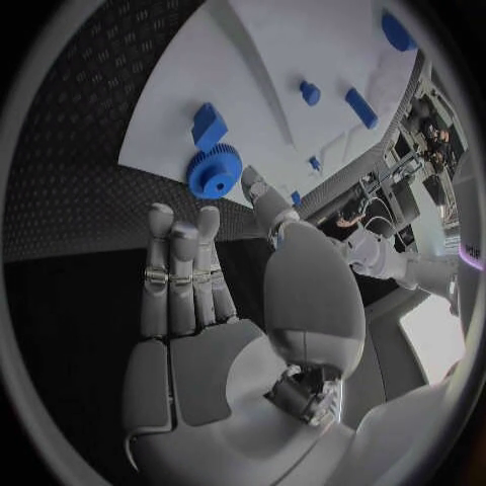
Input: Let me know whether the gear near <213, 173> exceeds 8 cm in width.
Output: no
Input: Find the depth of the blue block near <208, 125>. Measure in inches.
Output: Somewhere near 2.9 in.
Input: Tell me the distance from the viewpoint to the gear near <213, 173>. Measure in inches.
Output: It's about 4.8 in away.
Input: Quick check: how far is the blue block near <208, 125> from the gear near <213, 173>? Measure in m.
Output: approx 0.049 m
